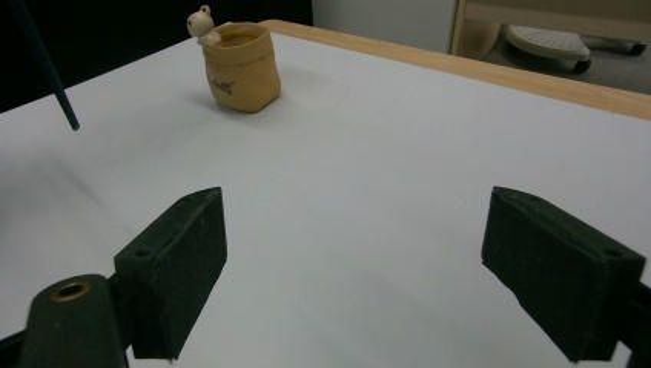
[INFO] true width of the pot: 7.4 cm
[INFO] the pot measured length: 10.5 cm
[INFO] the pot distance from viewpoint: 34.0 cm
